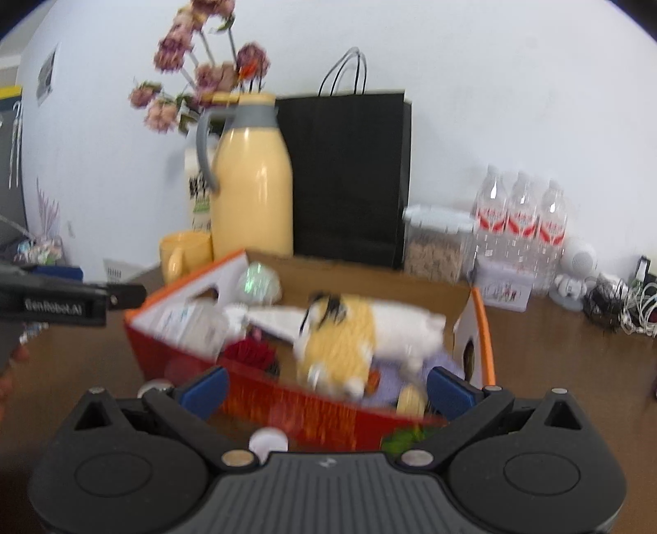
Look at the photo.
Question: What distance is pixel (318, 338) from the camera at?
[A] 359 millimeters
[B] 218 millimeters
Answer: B

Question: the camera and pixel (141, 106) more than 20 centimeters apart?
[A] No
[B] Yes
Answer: B

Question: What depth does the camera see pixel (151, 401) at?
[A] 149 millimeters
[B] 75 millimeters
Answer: B

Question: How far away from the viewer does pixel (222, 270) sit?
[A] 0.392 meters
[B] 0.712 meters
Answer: A

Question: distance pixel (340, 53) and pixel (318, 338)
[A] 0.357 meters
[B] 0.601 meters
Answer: B

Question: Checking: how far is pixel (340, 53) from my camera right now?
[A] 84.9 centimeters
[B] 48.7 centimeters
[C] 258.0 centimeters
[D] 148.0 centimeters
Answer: B

